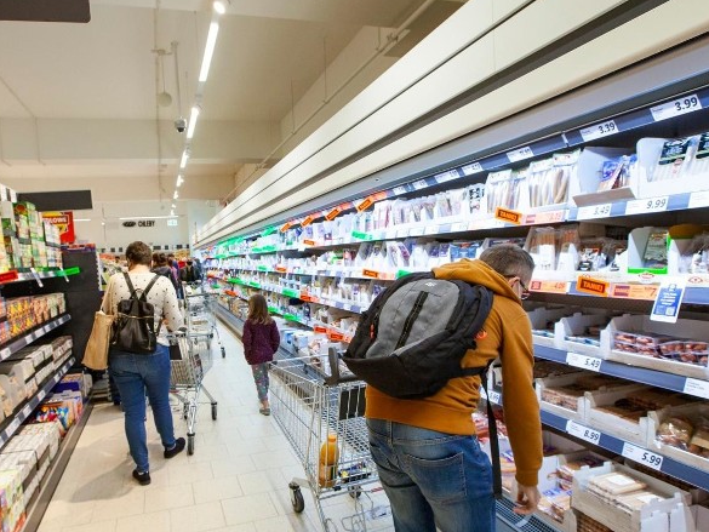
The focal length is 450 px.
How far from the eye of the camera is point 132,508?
9.42ft

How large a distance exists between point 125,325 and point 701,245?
10.7 ft

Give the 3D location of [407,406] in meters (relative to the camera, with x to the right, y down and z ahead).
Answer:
(0.17, 0.47, 1.52)

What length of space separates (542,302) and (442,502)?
163cm

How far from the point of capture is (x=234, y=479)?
3298mm

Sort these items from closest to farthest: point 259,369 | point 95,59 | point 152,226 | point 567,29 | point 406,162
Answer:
point 567,29, point 406,162, point 259,369, point 95,59, point 152,226

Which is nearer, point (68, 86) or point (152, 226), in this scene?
point (68, 86)

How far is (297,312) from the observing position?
682cm

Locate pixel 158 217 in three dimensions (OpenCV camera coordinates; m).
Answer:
(-9.76, -2.37, 21.59)

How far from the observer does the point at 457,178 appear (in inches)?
129

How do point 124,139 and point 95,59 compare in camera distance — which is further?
point 124,139

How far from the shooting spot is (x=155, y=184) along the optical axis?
16.5 meters

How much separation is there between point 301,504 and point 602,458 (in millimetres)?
1752

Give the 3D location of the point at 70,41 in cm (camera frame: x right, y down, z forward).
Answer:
(-380, -299, 583)

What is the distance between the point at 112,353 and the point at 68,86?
6313mm

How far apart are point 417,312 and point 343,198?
3.08m

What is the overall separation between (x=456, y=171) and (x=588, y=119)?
0.91 m

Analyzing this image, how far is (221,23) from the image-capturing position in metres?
5.74

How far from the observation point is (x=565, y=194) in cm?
223

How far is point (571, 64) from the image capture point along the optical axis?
1.89 metres

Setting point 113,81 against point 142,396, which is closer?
point 142,396

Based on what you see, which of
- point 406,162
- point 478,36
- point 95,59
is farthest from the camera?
point 95,59

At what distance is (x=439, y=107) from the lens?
281cm
